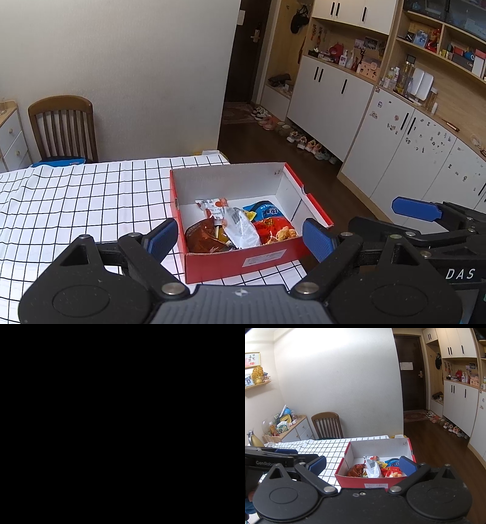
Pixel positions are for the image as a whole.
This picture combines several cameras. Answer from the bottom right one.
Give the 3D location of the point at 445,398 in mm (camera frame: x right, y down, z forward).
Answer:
(1694, -659, 1781)

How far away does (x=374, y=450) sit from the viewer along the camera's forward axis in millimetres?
526

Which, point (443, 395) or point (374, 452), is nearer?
point (374, 452)

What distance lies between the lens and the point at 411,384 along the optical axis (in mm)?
2533

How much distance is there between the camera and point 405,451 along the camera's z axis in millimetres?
500

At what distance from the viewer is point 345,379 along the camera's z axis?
1.179m

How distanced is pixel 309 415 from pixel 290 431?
1.349 ft

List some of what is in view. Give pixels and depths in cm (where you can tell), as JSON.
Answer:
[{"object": "red cardboard box", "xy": [374, 483], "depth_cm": 33.2}, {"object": "clear silver packet", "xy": [373, 468]}, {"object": "black grid", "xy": [329, 448], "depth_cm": 68.4}, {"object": "wooden chair", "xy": [327, 424], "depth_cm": 142.5}, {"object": "red packet", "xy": [393, 472], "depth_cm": 37.4}, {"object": "brown bag", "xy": [355, 472], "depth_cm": 39.3}]

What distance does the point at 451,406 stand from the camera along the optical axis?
161.4 centimetres

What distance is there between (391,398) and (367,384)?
31.6 centimetres

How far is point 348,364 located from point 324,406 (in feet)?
1.900

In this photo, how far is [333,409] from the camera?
135.7 centimetres

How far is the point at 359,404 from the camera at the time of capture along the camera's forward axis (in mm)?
1309

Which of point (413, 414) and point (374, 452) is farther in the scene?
point (413, 414)

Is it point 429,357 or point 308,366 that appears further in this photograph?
point 429,357

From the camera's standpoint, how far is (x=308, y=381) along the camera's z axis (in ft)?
3.904

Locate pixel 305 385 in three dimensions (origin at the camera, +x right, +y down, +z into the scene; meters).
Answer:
(-0.741, -0.575, 1.214)

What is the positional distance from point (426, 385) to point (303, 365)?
2.797m
